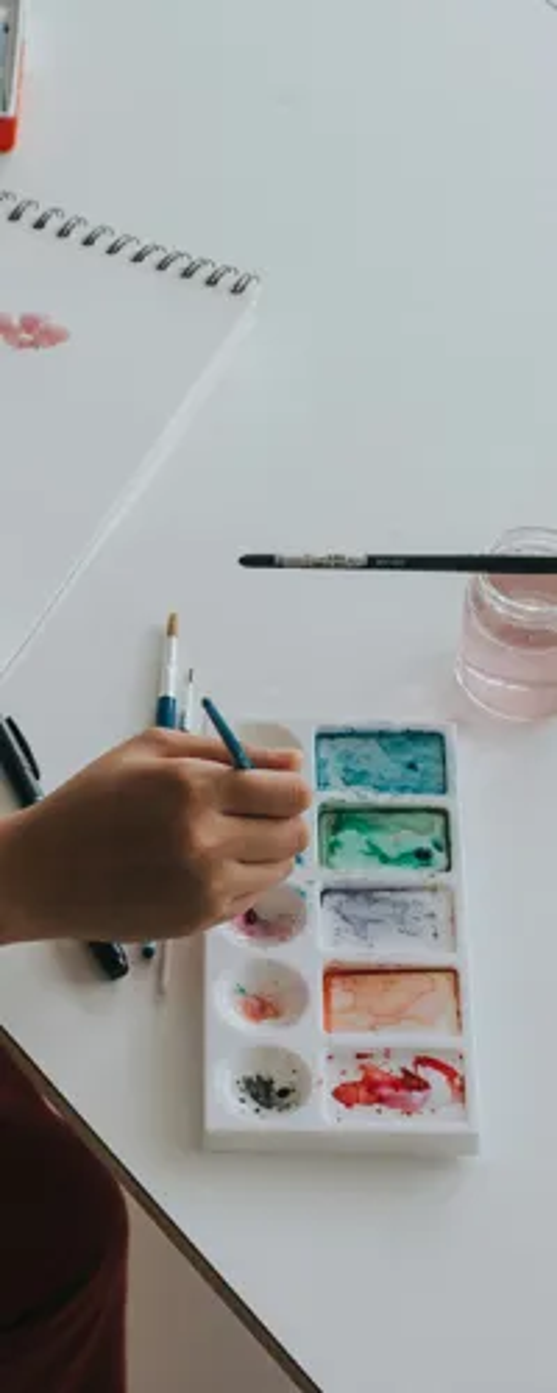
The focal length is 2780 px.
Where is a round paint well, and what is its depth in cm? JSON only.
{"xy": [263, 995], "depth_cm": 122.5}
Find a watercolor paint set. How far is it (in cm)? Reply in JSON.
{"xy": [349, 962], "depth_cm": 122.6}
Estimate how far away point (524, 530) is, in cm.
134.9
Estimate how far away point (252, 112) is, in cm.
156.4
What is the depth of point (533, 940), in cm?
125.2
